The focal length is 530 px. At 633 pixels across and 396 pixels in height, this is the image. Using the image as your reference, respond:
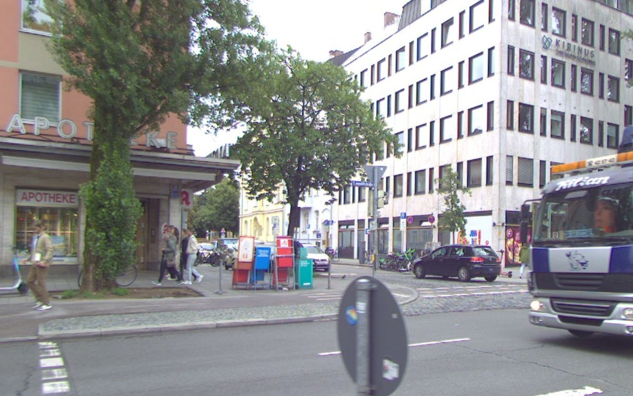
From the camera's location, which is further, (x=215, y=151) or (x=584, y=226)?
(x=215, y=151)

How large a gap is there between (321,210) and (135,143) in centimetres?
3784

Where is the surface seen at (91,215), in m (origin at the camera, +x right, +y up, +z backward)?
(-5.66, -0.43, -13.61)

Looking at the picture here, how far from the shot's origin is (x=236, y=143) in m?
23.9

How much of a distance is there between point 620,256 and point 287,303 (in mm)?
7137

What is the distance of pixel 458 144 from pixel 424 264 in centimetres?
1531

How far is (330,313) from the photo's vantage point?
1096cm

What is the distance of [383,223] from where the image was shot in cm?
4425

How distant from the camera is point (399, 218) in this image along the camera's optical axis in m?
35.8

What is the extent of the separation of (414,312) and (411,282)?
718 centimetres

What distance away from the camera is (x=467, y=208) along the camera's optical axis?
1351 inches

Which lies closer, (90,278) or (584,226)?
(584,226)

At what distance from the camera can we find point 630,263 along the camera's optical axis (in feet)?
24.1

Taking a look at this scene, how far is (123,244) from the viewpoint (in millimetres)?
13847

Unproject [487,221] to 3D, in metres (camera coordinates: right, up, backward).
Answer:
(10.73, -1.39, -32.48)

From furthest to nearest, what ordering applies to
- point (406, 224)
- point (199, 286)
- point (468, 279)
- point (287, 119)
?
1. point (406, 224)
2. point (287, 119)
3. point (468, 279)
4. point (199, 286)

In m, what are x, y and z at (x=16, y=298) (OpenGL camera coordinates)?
(-6.69, -2.17, -11.98)

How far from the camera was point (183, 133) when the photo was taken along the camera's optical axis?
20.2m

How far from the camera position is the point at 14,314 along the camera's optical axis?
33.0 feet

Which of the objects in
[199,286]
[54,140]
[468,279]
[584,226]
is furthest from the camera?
[468,279]

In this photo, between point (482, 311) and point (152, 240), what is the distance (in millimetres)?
14257

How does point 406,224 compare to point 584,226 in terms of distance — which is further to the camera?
point 406,224

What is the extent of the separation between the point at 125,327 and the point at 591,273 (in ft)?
25.0
